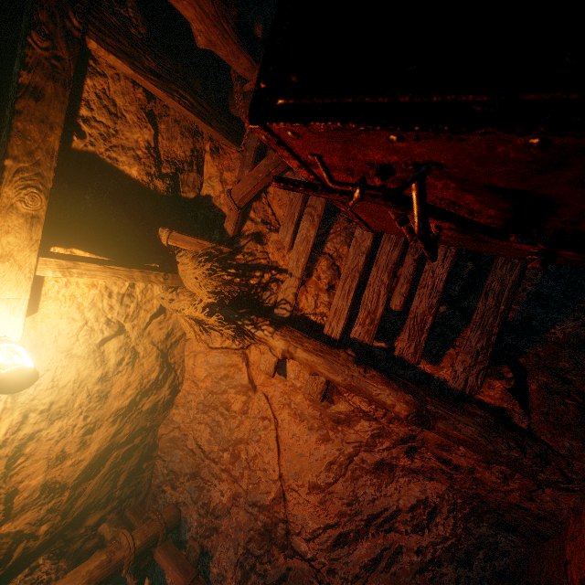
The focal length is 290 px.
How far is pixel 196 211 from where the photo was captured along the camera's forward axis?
396 cm

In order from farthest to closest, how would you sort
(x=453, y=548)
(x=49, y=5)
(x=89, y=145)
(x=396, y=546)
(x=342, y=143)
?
(x=396, y=546), (x=453, y=548), (x=89, y=145), (x=49, y=5), (x=342, y=143)

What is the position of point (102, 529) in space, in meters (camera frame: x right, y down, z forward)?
(-2.77, 3.46, 4.27)

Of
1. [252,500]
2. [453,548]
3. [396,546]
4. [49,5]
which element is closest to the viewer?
[49,5]

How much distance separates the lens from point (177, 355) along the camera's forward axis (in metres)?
4.48

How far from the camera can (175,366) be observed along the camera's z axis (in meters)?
4.48

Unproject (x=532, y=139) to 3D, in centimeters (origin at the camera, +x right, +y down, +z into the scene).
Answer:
(36, -23, 44)

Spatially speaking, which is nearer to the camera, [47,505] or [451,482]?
[451,482]

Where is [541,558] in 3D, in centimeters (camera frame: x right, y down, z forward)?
(204, 217, 239)

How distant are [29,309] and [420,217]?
11.6ft

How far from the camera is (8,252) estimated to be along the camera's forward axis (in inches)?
85.0

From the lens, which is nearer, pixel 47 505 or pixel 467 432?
pixel 467 432

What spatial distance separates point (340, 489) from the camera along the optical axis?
3531 mm

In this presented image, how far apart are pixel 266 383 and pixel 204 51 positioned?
13.7 feet

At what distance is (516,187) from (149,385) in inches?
181

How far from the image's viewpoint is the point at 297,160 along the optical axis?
0.79 m

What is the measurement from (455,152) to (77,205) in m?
3.43

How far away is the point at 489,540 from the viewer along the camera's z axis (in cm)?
288

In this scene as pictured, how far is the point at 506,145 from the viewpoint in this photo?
0.47m

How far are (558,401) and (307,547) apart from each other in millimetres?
3251

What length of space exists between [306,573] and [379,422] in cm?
228

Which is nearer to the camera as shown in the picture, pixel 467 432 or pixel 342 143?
pixel 342 143

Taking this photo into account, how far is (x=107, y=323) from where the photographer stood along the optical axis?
3.44 m
